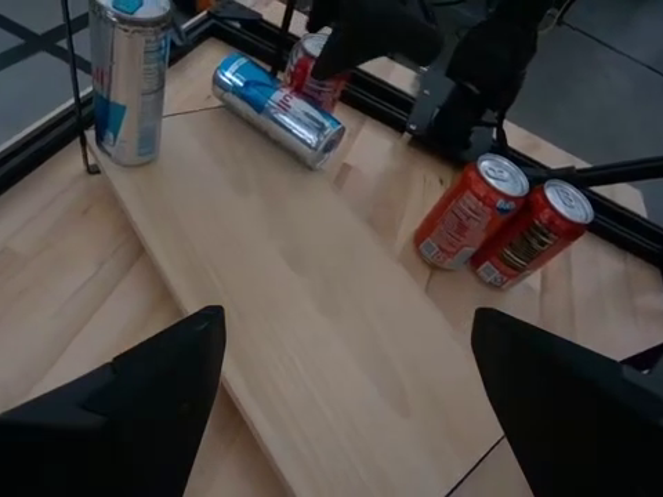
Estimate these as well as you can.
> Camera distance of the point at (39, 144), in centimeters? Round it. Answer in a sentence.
The range from the camera to the point at (39, 144) is 40 cm.
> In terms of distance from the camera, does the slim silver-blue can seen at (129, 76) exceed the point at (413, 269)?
No
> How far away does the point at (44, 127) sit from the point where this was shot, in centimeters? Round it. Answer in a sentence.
The camera is separated from the point at (44, 127) by 40 cm.
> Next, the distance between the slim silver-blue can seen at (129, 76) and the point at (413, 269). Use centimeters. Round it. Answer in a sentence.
The segment joining the slim silver-blue can seen at (129, 76) and the point at (413, 269) has a length of 32 cm.
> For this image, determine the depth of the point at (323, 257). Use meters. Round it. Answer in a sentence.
The point at (323, 257) is at a depth of 0.40 m.
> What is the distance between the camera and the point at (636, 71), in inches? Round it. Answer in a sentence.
The point at (636, 71) is at a depth of 143 in.
